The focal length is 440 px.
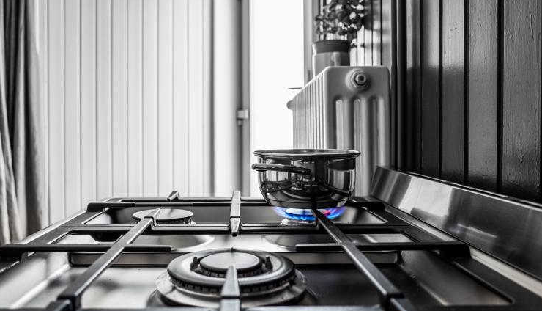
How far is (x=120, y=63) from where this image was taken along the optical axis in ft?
8.14

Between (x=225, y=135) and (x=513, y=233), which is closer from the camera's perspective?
(x=513, y=233)

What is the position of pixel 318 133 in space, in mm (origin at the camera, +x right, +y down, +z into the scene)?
(127, -60, 1195)

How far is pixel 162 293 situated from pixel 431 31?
2.38 ft

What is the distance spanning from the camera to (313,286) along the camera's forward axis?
1.55ft

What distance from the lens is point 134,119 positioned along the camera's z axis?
2.51 meters

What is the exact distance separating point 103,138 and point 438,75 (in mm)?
2057

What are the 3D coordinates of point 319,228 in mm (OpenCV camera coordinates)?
(63, 94, 574)

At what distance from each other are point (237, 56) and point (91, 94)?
85cm

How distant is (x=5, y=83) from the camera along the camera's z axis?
7.74 feet

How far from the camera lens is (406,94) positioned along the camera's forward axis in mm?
1005

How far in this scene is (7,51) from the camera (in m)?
2.36

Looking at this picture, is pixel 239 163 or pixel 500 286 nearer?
pixel 500 286

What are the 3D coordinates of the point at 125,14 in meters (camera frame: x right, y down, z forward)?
(-0.81, -0.78, 2.46)

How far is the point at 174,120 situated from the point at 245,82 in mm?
465

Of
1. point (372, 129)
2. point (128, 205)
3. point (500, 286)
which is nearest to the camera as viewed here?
point (500, 286)

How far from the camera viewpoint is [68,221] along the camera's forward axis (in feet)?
2.18

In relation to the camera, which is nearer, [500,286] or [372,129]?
[500,286]

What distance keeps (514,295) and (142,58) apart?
2.40 m

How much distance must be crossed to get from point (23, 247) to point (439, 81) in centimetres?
73

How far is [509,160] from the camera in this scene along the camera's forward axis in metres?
0.62

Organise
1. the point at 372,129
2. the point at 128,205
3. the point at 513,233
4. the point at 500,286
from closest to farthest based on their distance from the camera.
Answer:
the point at 500,286
the point at 513,233
the point at 128,205
the point at 372,129

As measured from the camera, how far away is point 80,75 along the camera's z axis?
8.03ft
